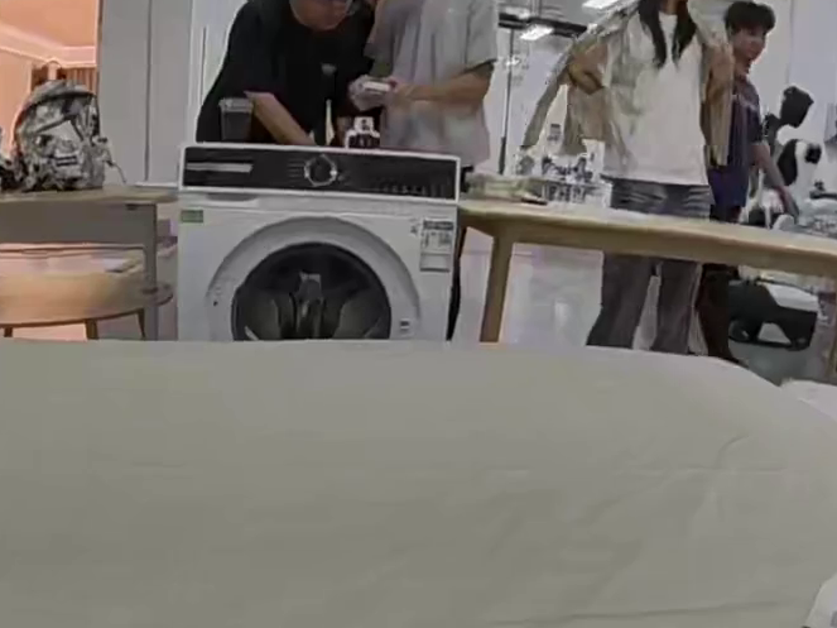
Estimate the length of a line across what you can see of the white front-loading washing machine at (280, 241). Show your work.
Actual size ≈ 58.3 cm
Edge pixels: (177, 241), (455, 242)
Size in pixels = √((455 - 177)² + (242 - 241)²) = 278 px
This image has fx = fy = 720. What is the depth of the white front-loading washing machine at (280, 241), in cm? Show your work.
Depth = focal length · actual size / size in pixels = 720 · 58.3 / 278 = 151.0 cm
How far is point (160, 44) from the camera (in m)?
5.779
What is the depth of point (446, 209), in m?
1.451
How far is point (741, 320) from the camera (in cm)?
369.0
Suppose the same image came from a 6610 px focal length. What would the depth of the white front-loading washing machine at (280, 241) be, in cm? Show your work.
Depth = focal length · actual size / size in pixels = 6610 · 58.3 / 278 = 1386.2 cm
